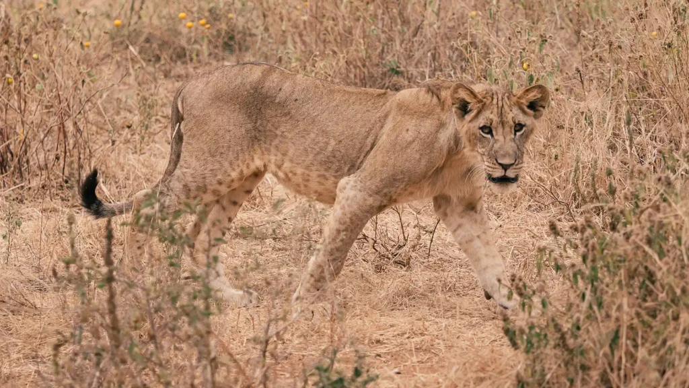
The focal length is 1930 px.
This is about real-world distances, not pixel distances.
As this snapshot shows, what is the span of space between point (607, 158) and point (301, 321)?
3486mm

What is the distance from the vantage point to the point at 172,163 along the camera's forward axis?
1127 centimetres

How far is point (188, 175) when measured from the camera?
10727 mm

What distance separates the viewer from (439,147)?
31.7ft

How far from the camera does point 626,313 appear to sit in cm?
668

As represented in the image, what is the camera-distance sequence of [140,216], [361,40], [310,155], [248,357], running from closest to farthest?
[140,216] < [248,357] < [310,155] < [361,40]

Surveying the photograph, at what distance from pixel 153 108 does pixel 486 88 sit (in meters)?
6.83

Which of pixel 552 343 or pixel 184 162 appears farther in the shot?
pixel 184 162

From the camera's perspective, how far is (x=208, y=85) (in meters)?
10.7

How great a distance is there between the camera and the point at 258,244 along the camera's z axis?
12773 millimetres

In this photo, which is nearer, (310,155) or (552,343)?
(552,343)

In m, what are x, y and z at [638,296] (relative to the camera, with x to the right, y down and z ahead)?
(1.04, 0.36, 6.84)

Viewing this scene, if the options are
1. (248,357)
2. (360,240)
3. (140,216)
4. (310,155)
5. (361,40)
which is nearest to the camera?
(140,216)

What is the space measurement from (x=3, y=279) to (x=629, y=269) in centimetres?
495

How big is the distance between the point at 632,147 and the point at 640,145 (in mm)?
53

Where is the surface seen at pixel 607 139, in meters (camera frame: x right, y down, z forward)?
(1.71, -0.35, 12.54)

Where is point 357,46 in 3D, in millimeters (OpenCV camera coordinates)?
(105, -1184, 15500)

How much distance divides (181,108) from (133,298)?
277 cm

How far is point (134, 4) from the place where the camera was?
2086 centimetres

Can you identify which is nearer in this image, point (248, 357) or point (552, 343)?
point (552, 343)

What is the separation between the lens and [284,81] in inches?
418

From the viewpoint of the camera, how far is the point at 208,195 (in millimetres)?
10789

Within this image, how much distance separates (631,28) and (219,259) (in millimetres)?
3338
